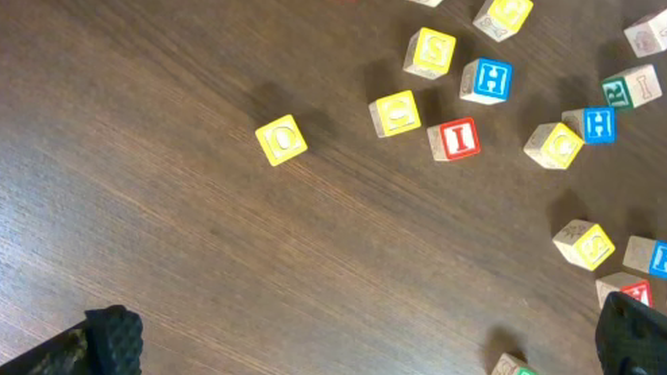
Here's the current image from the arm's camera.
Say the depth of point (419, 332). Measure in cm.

38.7

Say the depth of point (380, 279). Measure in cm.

38.0

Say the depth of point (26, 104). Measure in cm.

34.0

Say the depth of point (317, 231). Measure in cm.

37.1

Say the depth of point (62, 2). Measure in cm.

33.8

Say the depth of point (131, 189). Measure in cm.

35.2

